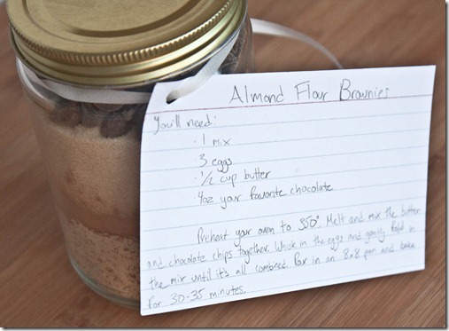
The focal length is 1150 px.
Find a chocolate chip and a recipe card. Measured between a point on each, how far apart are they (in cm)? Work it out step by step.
Chocolate chip: pixel (114, 126), depth ≈ 46.5 cm
Recipe card: pixel (283, 183), depth ≈ 51.1 cm
Offset across the image ≈ 7.5 cm
Depth offset = 51.1 − 46.5 = 4.6 cm
Total distance = √(offset across the image² + depth offset²) = √(7.5² + 4.6²) = 8.8 cm
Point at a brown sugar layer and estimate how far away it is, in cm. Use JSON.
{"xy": [93, 172], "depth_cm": 47.7}
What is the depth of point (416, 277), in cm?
54.9
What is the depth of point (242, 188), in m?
0.502
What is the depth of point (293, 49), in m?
0.631
